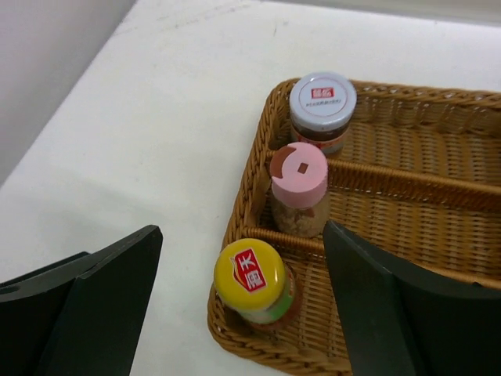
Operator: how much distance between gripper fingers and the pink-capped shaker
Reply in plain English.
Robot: I estimate 0.117m.
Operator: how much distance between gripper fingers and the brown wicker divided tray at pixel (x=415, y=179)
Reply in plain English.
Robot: I estimate 0.212m.
